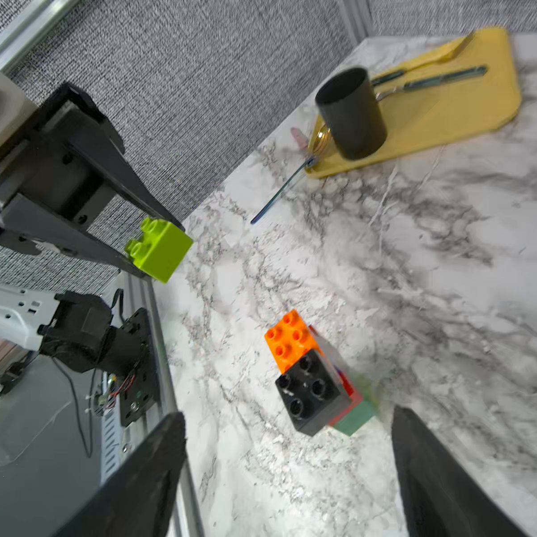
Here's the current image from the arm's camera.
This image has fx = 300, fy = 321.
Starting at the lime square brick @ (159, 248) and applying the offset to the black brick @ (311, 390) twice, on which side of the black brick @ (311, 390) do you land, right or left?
right
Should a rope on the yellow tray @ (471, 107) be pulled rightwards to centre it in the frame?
no
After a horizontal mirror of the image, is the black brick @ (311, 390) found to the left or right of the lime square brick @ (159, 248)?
left
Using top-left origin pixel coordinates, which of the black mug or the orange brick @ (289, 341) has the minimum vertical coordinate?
the black mug
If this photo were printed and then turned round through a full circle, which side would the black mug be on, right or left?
right
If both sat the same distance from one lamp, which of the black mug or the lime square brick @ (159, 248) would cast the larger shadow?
the black mug
